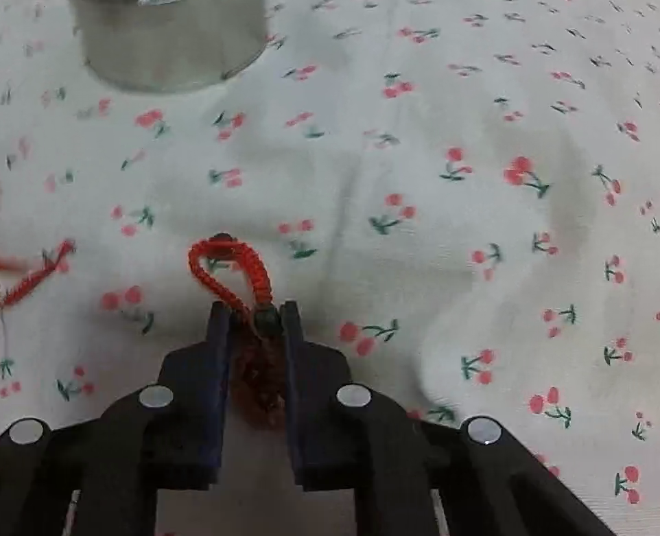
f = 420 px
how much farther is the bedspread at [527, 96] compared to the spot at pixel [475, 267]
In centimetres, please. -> ~3.5 cm
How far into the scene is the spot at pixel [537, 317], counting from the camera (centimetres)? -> ~12.8 cm
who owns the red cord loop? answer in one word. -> unknown
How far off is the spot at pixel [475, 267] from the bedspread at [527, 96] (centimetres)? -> ~9.2 cm
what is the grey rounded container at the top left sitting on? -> it's sitting on the white fabric with the cherry print.
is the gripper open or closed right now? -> mostly closed, with a narrow gap
